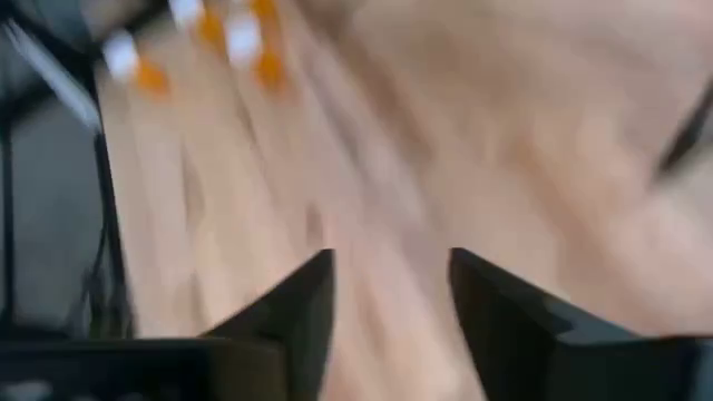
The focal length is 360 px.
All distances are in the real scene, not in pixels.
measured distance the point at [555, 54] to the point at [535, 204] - 15.5 cm
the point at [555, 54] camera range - 35.1 cm
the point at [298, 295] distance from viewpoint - 7.2 cm
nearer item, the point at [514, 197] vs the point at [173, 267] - the point at [514, 197]
